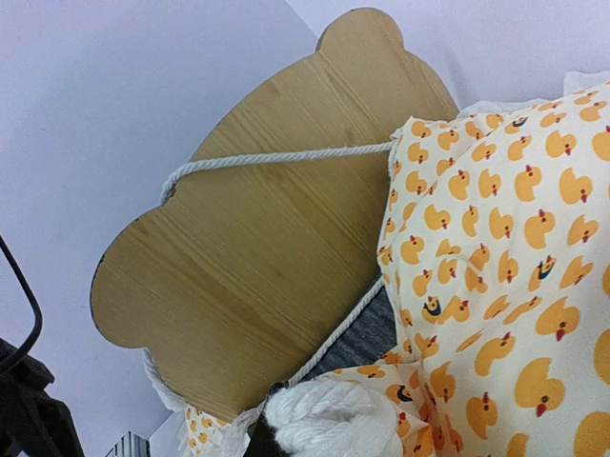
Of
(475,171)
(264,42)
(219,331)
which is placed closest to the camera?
(475,171)

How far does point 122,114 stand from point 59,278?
25.7 cm

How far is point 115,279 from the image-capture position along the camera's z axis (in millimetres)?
188

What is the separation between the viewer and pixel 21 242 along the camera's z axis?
0.359 metres

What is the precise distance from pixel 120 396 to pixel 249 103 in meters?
0.527

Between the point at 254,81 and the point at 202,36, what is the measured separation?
11.0cm

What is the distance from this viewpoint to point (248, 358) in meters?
0.239

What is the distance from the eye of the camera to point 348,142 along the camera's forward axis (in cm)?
25.3

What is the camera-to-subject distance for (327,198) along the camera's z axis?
9.85 inches

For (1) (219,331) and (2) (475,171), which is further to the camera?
(1) (219,331)

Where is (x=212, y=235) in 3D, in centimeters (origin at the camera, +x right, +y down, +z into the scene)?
(-5.8, 0.4, 21.4)

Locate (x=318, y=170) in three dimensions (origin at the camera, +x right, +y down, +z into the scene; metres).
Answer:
(0.015, -0.044, 0.243)

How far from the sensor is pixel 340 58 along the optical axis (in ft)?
0.786

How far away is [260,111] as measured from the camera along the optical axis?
21.7cm

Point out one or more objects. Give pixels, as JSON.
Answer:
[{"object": "white cord", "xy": [276, 158]}]

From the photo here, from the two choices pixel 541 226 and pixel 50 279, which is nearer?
pixel 541 226

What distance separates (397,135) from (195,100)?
32.9 cm

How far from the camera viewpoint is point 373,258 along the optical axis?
27.8 cm
